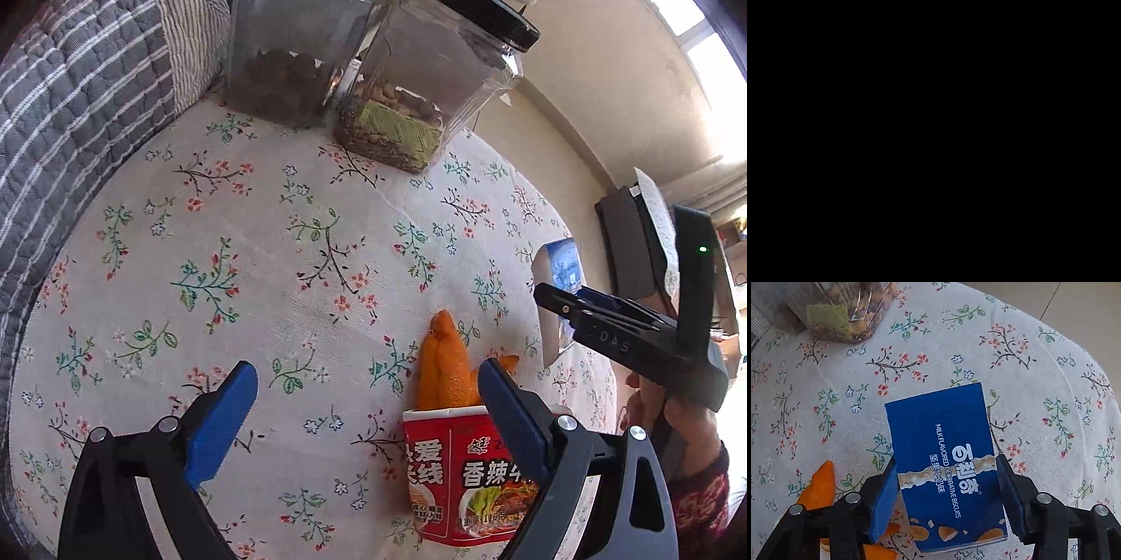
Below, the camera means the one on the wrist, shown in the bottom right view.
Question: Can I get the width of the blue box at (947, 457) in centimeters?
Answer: 5.1

